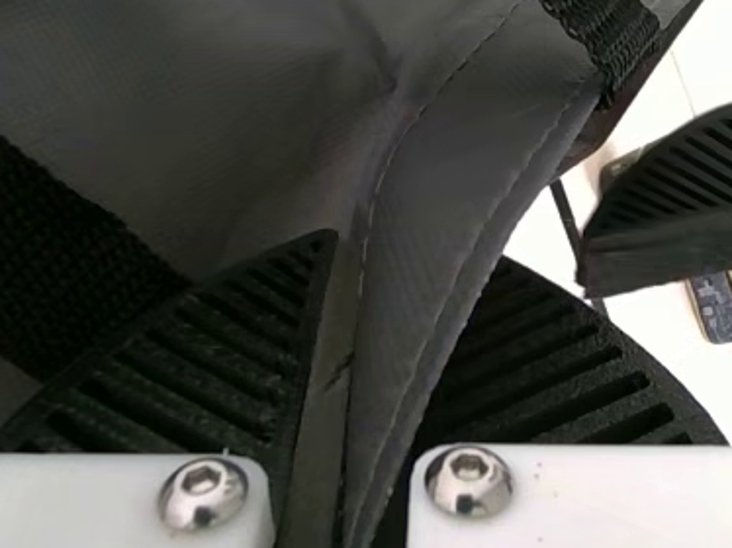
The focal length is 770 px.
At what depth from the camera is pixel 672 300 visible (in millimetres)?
687

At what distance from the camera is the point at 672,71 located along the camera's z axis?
2.556 ft

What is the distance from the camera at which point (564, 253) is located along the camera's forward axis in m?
0.586

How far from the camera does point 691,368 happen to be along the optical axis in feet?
2.268
